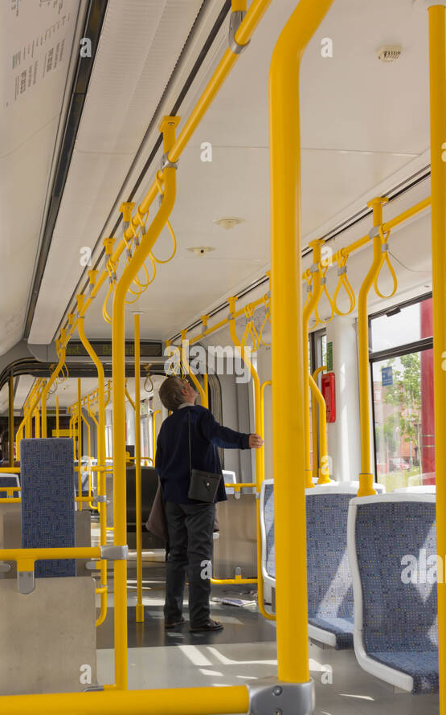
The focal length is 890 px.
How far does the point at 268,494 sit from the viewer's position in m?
5.45

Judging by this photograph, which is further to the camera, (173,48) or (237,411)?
(237,411)

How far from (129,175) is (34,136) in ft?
2.07

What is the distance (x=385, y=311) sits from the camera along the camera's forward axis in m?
7.72

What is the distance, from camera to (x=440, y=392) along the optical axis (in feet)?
5.78

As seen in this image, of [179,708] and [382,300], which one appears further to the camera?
[382,300]

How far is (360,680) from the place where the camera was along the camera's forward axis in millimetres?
4653

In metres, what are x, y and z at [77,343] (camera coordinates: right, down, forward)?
(-2.09, -0.20, 12.75)

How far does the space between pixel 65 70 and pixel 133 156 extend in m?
0.91

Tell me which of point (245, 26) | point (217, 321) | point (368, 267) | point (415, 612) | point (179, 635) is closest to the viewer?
point (245, 26)

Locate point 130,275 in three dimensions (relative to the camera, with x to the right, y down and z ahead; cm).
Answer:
(-26, -23, 254)

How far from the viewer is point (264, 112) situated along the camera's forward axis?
147 inches

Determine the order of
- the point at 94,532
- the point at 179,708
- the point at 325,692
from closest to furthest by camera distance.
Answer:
the point at 179,708
the point at 325,692
the point at 94,532

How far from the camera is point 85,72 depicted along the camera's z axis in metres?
3.16

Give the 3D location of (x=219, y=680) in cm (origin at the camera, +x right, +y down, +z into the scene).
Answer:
(-2, 167, 452)

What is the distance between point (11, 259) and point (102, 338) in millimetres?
6502

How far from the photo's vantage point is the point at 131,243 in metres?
4.30

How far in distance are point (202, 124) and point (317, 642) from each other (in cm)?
251

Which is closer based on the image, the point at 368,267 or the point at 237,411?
the point at 368,267

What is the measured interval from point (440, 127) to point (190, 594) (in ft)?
14.3

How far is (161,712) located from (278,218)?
0.58m

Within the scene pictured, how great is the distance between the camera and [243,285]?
8.04 metres

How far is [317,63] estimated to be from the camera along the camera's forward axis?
127 inches
